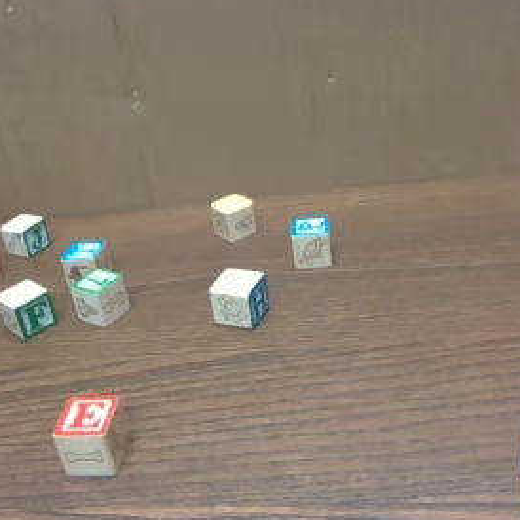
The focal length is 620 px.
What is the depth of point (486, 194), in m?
0.563
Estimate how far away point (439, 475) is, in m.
0.302
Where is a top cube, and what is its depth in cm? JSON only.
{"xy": [234, 222], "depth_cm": 54.7}
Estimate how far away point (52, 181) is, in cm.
65.2
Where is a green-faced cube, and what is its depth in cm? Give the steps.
Pixel: (23, 300)
Edge pixels: (15, 285), (39, 333)
Apparent span = sqrt((39 - 15)^2 + (333 - 285)^2) = 54 px
True span ≈ 4.0 cm
Distance from the camera = focal length * true span / apparent span = 620 * 4.0 / 54 = 45.9 cm
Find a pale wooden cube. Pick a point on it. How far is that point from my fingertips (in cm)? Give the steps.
Where the fingertips would meet: at (230, 438), depth ≈ 9.5 cm
Pale wooden cube: at (92, 439), depth ≈ 32.3 cm
Forward = object depth - fingertip depth = 32.3 - 9.5 = 22.8 cm
Right of the fingertips ≈ -7.3 cm
Down from the fingertips ≈ 8.5 cm
Distance = sqrt(forward^2 + right^2 + down^2) = sqrt(22.8^2 + (-7.3)^2 + 8.5^2) = 25.4 cm
